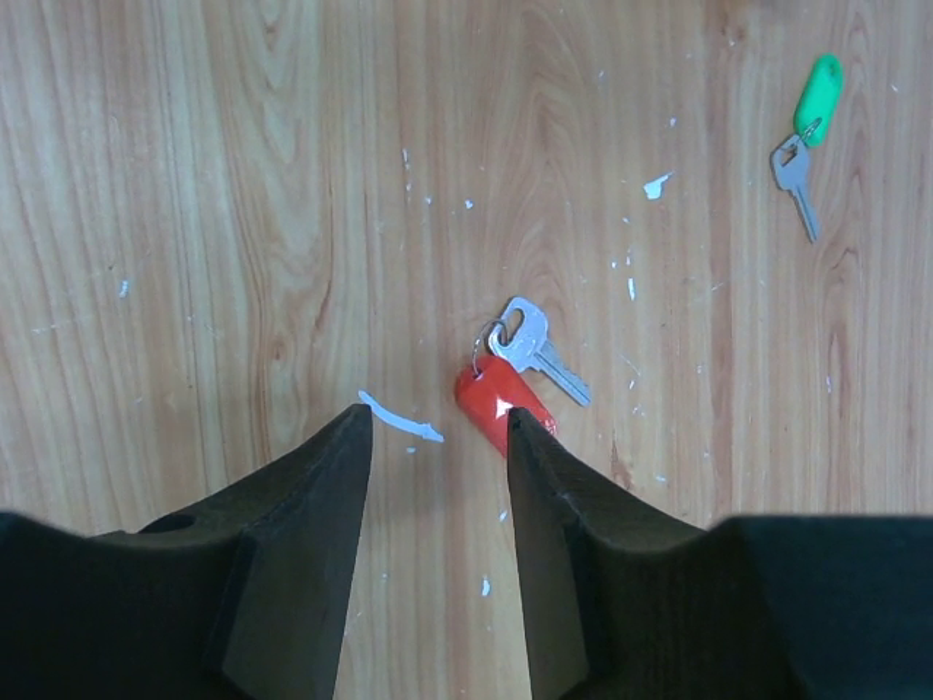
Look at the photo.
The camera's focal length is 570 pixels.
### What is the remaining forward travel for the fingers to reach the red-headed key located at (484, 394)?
2.7 cm.

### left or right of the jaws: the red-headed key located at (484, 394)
Right.

